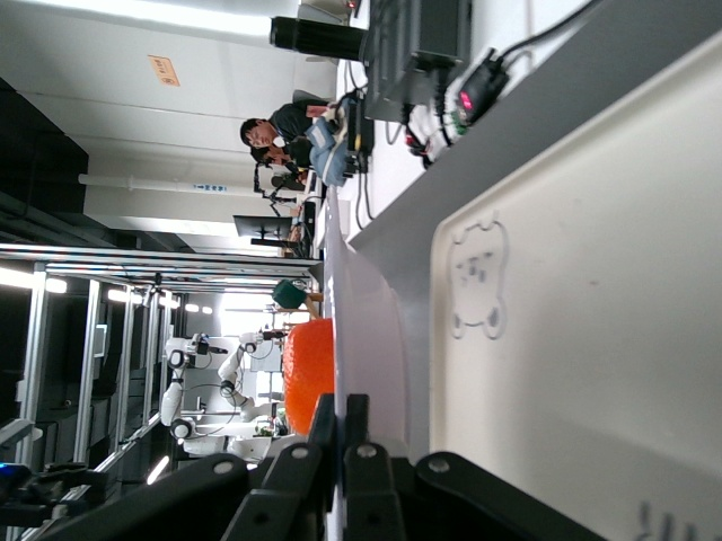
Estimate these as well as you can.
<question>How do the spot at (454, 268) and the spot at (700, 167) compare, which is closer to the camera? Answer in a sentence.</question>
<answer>Between the spot at (454, 268) and the spot at (700, 167), the one more in the foreground is the spot at (700, 167).</answer>
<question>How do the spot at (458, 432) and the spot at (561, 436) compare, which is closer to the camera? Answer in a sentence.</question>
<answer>Between the spot at (458, 432) and the spot at (561, 436), the one more in the foreground is the spot at (561, 436).</answer>
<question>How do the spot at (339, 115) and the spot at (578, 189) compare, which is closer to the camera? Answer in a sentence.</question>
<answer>Between the spot at (339, 115) and the spot at (578, 189), the one more in the foreground is the spot at (578, 189).</answer>
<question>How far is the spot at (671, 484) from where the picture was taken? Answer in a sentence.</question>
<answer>From the viewpoint of this photo, the spot at (671, 484) is 7.0 in away.</answer>
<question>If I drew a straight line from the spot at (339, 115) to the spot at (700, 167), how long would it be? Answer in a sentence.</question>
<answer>distance from the spot at (339, 115) to the spot at (700, 167) is roughly 40.2 in</answer>
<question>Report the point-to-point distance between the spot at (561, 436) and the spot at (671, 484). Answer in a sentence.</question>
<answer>A straight line from the spot at (561, 436) to the spot at (671, 484) would be 2.7 in long.</answer>
